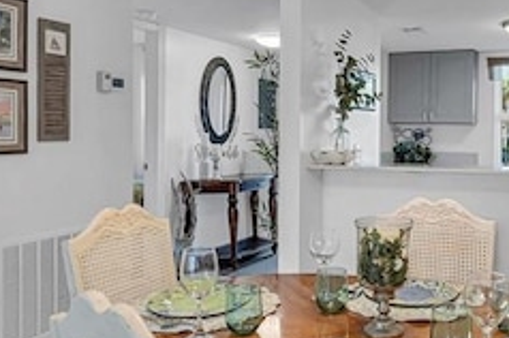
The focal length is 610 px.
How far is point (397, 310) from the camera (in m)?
1.64
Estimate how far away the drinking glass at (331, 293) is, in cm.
165.1
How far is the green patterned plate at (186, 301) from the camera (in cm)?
162.3
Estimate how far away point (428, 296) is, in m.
1.71
